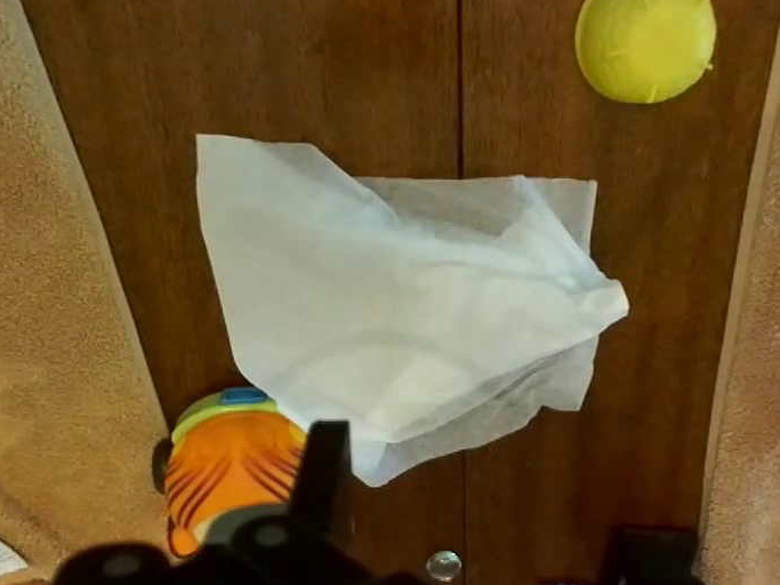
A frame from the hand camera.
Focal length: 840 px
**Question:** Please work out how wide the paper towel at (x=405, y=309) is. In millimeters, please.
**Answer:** around 191 mm

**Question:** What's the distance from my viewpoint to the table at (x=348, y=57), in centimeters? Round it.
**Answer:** around 37 cm

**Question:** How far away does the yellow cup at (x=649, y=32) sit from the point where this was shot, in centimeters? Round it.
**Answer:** around 34 cm

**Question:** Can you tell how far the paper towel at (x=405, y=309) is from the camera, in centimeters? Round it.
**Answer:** around 41 cm

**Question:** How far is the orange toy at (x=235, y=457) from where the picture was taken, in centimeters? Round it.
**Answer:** around 40 cm

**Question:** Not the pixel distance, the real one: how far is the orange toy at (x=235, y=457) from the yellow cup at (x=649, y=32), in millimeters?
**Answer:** around 263 mm

